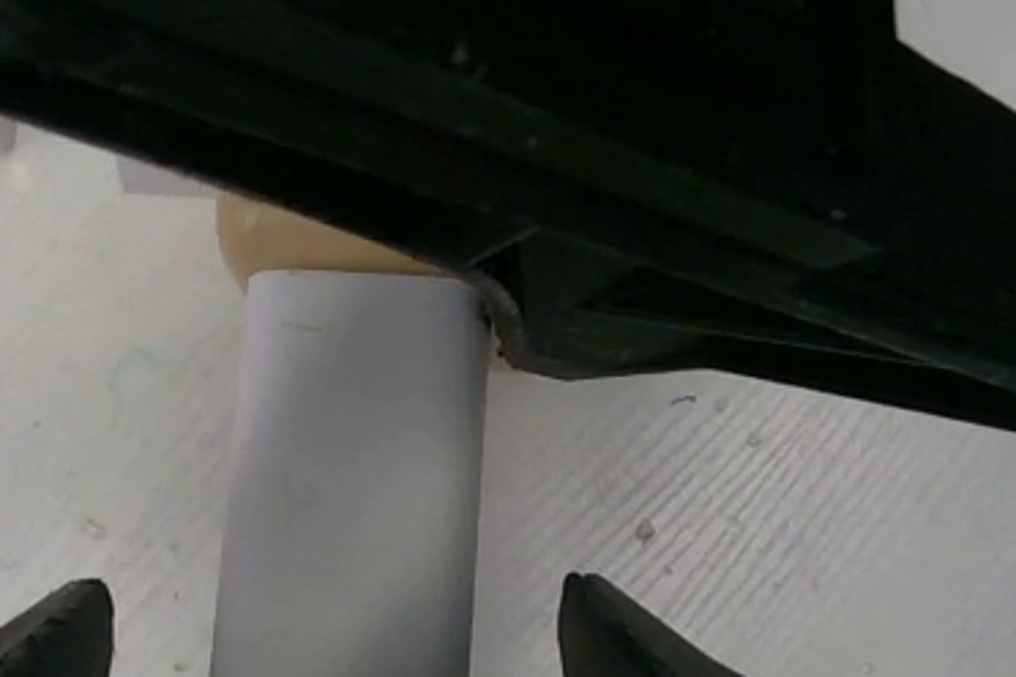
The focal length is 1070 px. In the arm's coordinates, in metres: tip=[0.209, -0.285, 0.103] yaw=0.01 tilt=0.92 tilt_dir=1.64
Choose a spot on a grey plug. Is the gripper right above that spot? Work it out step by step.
Grey plug: at (348, 506)
Going straight down, the gripper lands at: (338, 594)
Error right in the image ≈ 0.003 m
Error up in the image ≈ 0.013 m
Image right, in the arm's axes = (cos(yaw), sin(yaw)) = (cos(0.01), sin(0.01)) = (1.000, 0.010)
Image up, in the arm's axes = (-sin(yaw), cos(yaw)) = (-0.010, 1.000)
Move = error right · image right + error up · image up = 0.003 · (1.000, 0.010) + 0.013 · (-0.010, 1.000) = (0.003, 0.013) m
Goal = tip + move = (0.209, -0.285) + (0.003, 0.013) = (0.212, -0.272) m
Distance to move = √(0.003² + 0.013²) = 0.013 m
Lined up (within 0.02 m)? 0.013 < 0.02, so yes
